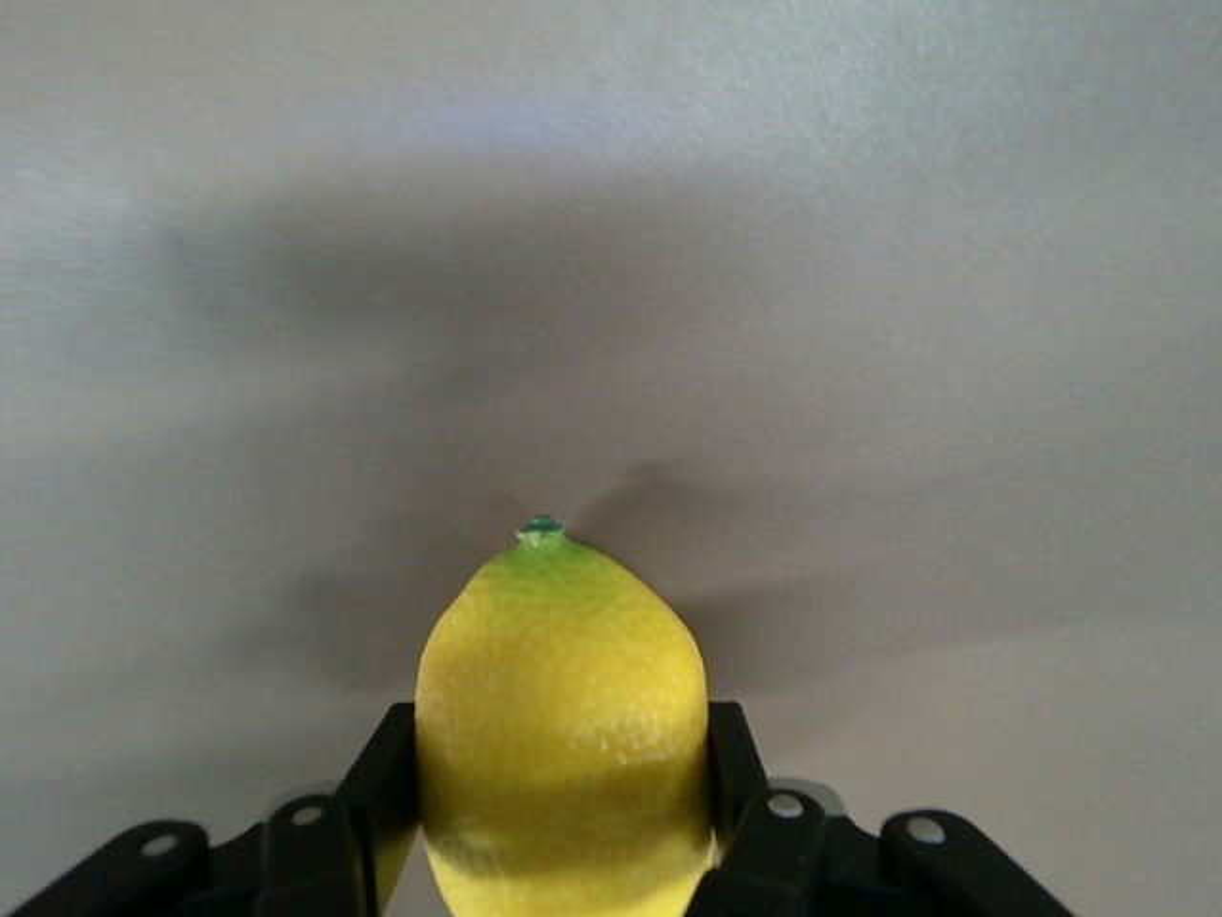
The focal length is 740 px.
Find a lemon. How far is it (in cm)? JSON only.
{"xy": [562, 696], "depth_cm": 12.1}
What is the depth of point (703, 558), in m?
0.17
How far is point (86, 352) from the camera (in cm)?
15.8
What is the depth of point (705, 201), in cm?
14.4
